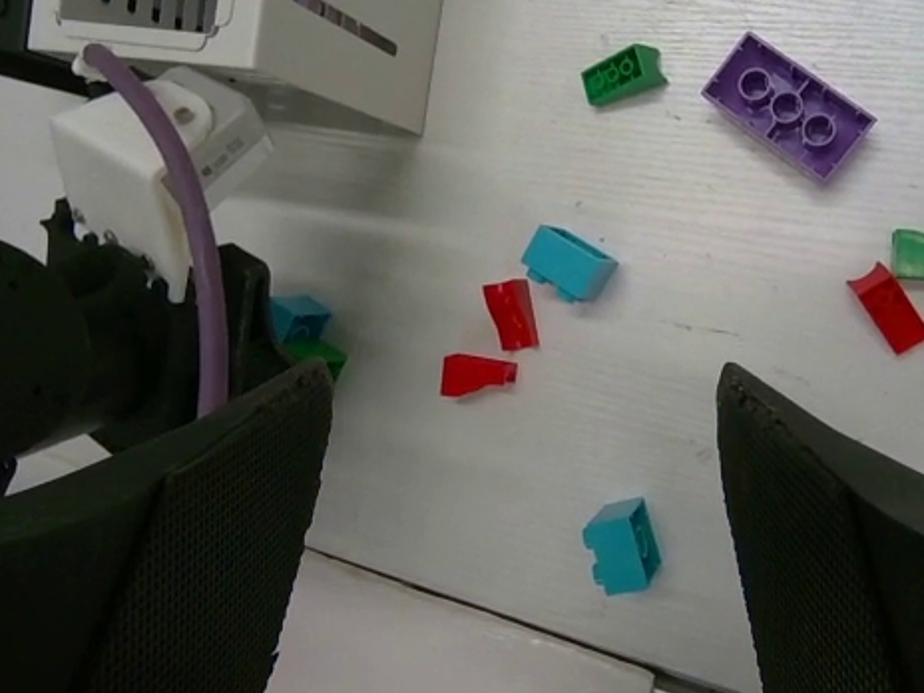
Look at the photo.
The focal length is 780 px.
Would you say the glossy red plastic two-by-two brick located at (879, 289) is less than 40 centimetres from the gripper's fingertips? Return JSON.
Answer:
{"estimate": true}
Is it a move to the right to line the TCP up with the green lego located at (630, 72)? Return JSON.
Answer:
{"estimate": true}
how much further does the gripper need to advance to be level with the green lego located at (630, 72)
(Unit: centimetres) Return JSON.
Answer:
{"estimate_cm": 20.8}
